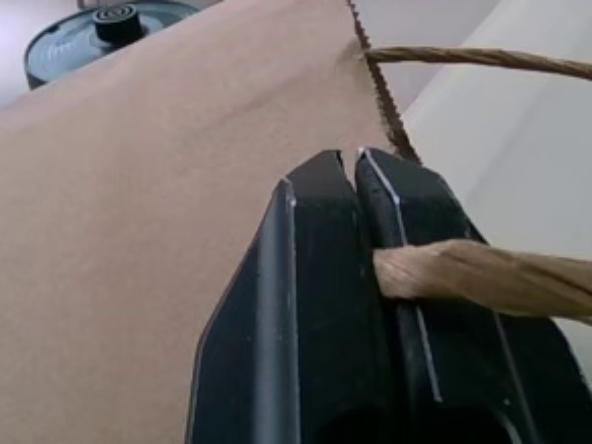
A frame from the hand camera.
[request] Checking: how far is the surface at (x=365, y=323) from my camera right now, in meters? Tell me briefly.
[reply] From the lens, the surface at (x=365, y=323) is about 0.063 meters away.
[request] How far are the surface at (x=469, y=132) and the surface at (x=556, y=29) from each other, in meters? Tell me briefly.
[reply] The surface at (x=469, y=132) and the surface at (x=556, y=29) sit about 0.130 meters from each other.
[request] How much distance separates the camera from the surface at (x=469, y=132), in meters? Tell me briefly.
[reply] From where the picture was taken, the surface at (x=469, y=132) is about 0.378 meters away.
